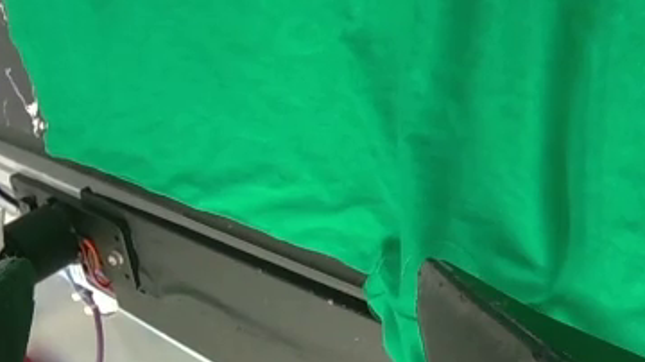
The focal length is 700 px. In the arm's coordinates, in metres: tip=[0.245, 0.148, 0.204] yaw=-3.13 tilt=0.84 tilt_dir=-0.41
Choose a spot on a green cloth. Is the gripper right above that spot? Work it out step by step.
Green cloth: at (393, 2)
Where the gripper would land: (583, 40)
Error right in the picture: about -0.085 m
Error up in the picture: about -0.006 m (as if seen from straight overhead; perspective puts the point's pixel above the landing spot)
Picture right, in the arm's axes = (cos(yaw), sin(yaw)) = (cos(-3.13), sin(-3.13)) = (-1.000, -0.012)
Picture up, in the arm's axes = (-sin(yaw), cos(yaw)) = (0.012, -1.000)
Move = error right * picture right + error up * picture up = -0.085 * (-1.000, -0.012) + (-0.006) * (0.012, -1.000) = (0.085, 0.007) m
New position = tip + move = (0.245, 0.148) + (0.085, 0.007) = (0.330, 0.155) m
Length of the move = sqrt(0.085^2 + 0.007^2) = 0.085 m
Lined up (within 0.02 m)? 0.085 >= 0.02, so no
